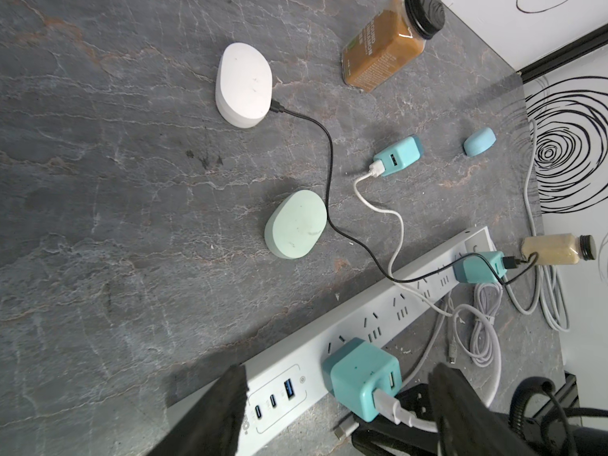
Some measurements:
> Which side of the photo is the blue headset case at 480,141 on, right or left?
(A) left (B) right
(B) right
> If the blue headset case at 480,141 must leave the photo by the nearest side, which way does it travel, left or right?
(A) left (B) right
(B) right
